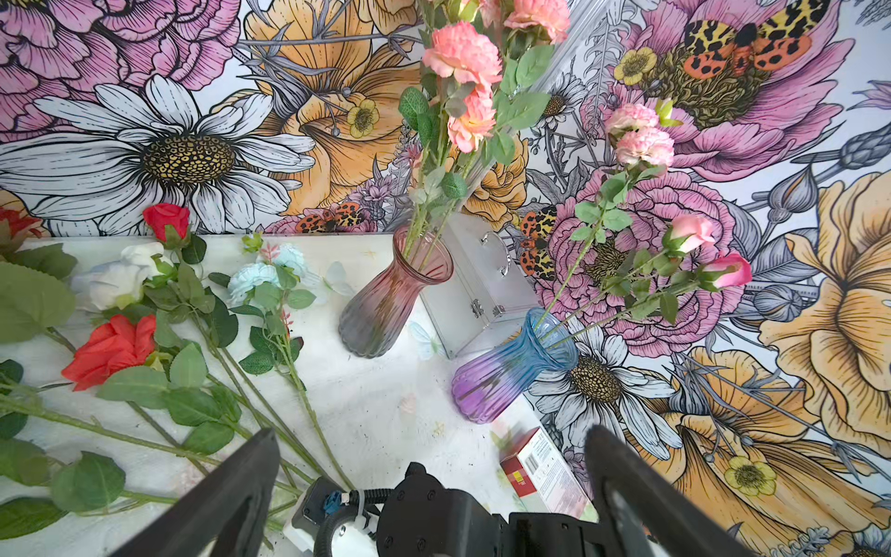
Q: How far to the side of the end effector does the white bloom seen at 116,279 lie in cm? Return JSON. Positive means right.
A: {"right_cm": -36.4}
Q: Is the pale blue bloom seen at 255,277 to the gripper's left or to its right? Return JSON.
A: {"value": "left"}
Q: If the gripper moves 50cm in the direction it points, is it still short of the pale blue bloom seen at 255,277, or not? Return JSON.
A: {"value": false}
